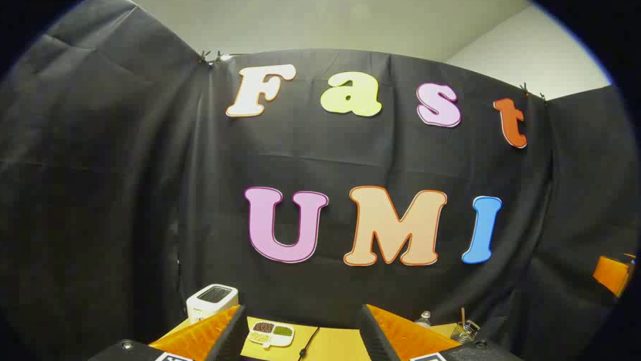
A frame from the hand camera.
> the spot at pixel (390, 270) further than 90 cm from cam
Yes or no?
No.
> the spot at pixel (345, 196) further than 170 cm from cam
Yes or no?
No.
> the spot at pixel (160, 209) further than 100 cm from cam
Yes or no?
No.
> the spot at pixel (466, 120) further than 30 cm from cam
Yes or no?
Yes.
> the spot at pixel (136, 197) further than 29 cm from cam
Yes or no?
Yes.
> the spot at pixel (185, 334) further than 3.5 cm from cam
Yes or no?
Yes.
